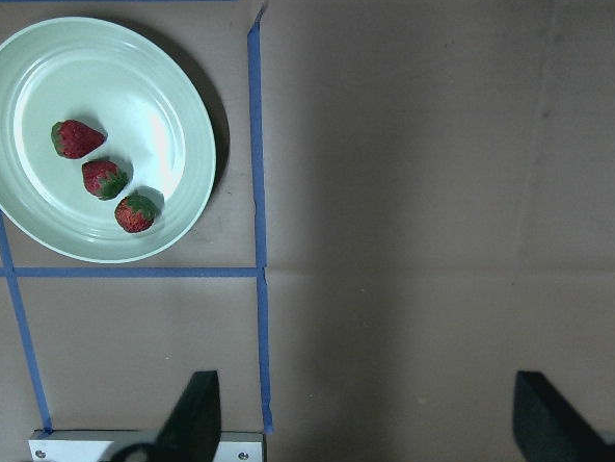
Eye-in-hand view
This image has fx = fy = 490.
The plate at pixel column 179, row 92 and the spot at pixel column 87, row 26 are 0.079 metres apart.
The plate at pixel column 179, row 92 sits 0.389 metres from the camera.
The spot at pixel column 24, row 184 appears at a camera distance of 0.418 metres.
The spot at pixel column 490, row 435 lies at roughly 0.520 metres from the camera.
Of the spot at pixel column 32, row 410 and the spot at pixel column 87, row 26, the one nearer the lens is the spot at pixel column 87, row 26.
Looking through the camera, the spot at pixel column 36, row 280 is about 0.467 metres away.
In camera coordinates, the spot at pixel column 253, row 222 has a depth of 0.440 metres.
The distance of the spot at pixel column 490, row 435 from the spot at pixel column 32, row 410 is about 0.490 metres.
